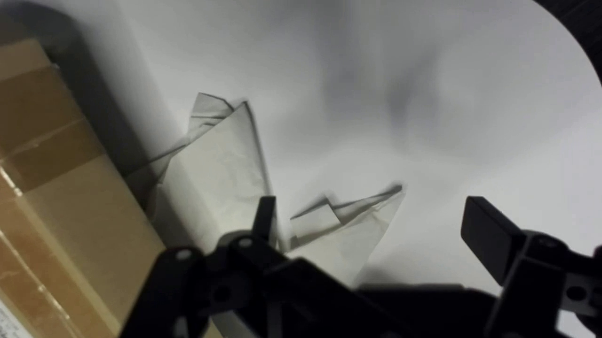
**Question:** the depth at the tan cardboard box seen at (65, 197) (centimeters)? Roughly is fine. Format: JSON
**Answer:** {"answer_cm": 16}

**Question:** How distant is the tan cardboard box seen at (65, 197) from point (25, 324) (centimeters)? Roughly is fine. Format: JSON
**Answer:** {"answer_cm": 9}

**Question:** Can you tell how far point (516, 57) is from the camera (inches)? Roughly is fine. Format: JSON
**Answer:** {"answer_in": 8}

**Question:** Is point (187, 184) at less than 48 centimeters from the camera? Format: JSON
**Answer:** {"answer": true}

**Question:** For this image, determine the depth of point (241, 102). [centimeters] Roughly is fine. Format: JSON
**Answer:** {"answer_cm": 20}

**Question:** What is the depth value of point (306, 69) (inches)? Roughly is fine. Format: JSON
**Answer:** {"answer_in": 8}

